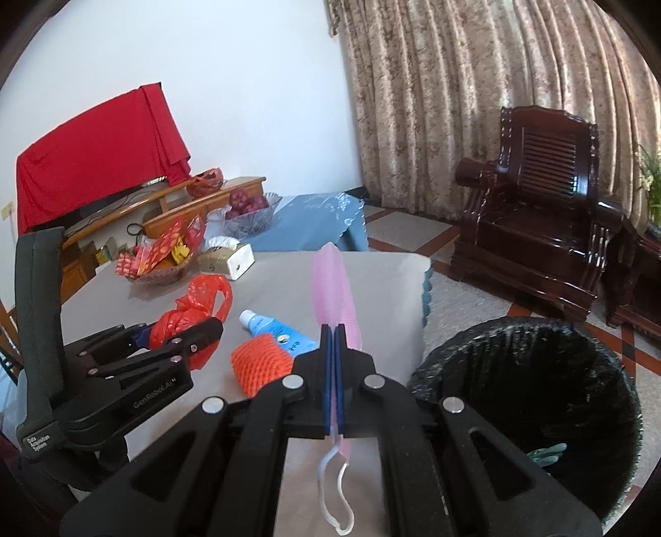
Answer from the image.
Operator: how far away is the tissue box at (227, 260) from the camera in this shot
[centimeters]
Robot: 52.1 cm.
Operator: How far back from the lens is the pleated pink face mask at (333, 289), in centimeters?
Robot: 14.1 cm.
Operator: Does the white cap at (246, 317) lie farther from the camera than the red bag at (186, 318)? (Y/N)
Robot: Y.
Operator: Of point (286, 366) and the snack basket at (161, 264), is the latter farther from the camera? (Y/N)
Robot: Y.
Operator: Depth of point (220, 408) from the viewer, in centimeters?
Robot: 6.3 cm.
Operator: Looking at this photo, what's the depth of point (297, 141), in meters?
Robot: 2.034 m.
